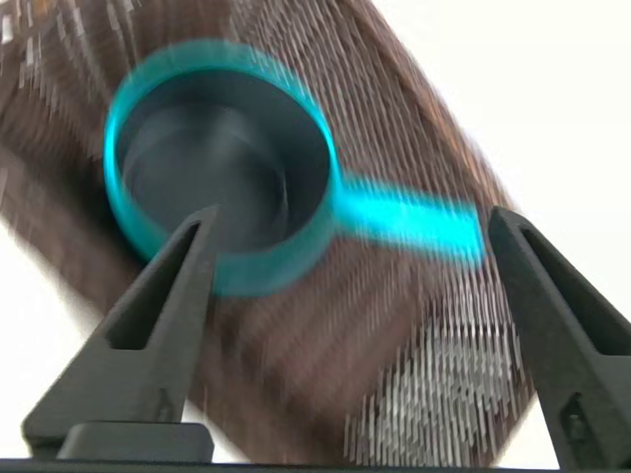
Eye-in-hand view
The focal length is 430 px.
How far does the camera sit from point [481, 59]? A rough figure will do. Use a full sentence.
Point [481, 59] has a depth from the camera of 0.33 metres.
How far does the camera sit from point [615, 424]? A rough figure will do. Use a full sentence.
Point [615, 424] has a depth from the camera of 0.07 metres.
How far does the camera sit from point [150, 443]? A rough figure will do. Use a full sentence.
Point [150, 443] has a depth from the camera of 0.06 metres.
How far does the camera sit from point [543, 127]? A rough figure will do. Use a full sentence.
Point [543, 127] has a depth from the camera of 0.33 metres.
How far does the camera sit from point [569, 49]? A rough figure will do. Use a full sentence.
Point [569, 49] has a depth from the camera of 0.35 metres.
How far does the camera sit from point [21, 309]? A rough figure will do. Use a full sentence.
Point [21, 309] has a depth from the camera of 0.24 metres.
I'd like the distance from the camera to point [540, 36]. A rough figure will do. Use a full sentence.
The z-distance from the camera to point [540, 36] is 0.35 metres.
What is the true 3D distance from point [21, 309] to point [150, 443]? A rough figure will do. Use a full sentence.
The Euclidean distance from point [21, 309] to point [150, 443] measures 0.23 metres.
